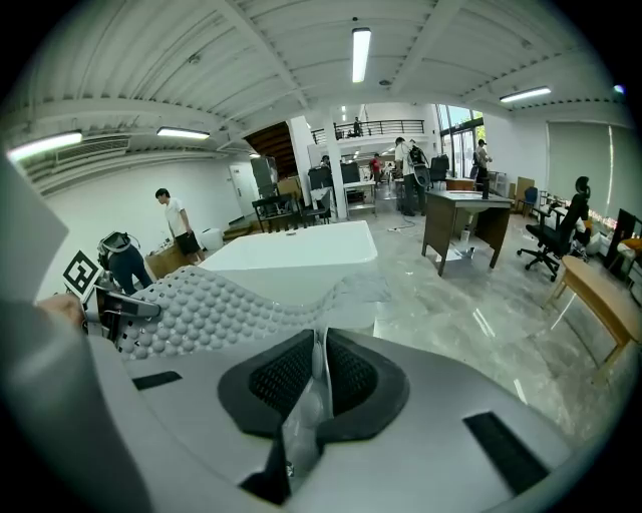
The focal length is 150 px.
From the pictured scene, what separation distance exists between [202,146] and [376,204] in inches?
194.08

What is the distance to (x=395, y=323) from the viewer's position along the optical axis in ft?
3.181

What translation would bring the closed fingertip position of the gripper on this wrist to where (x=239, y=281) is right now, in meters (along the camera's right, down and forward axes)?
(-0.564, 0.154, 0.881)

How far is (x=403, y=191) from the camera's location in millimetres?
3175

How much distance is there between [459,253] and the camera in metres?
1.486

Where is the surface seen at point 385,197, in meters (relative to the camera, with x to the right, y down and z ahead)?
(1.855, -1.527, 3.928)

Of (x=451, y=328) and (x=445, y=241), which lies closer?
(x=451, y=328)

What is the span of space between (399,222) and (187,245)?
396.6cm

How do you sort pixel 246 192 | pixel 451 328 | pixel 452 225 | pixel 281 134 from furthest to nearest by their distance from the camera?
pixel 246 192
pixel 281 134
pixel 452 225
pixel 451 328

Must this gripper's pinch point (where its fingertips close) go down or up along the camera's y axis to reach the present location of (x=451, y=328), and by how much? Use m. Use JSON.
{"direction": "down", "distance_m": 0.479}

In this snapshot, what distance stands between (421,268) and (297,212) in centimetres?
301.4

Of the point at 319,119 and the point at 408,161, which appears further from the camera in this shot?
the point at 319,119

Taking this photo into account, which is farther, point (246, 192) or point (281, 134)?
point (246, 192)

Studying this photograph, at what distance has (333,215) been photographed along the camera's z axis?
10.954 ft

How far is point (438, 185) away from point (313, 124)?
431.8 cm

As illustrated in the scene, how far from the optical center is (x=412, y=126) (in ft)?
15.138

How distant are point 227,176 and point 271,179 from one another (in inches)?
76.03

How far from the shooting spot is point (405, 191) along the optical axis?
114.28 inches

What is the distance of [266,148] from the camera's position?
394.3 cm

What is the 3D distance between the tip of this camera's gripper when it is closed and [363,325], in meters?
1.035

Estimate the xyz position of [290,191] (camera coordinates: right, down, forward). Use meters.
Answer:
(-0.734, -1.504, 3.591)

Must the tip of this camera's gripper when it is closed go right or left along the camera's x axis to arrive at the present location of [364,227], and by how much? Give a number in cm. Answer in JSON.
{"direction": "right", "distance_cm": 37.3}

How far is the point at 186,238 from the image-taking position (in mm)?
2066

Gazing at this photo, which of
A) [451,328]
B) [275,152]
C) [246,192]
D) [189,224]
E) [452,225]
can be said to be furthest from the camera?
[246,192]

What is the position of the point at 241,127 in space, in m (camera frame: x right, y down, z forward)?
(-1.897, -3.007, 2.790)

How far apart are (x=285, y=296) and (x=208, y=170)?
4.708 m

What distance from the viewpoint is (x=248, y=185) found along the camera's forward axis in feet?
17.239
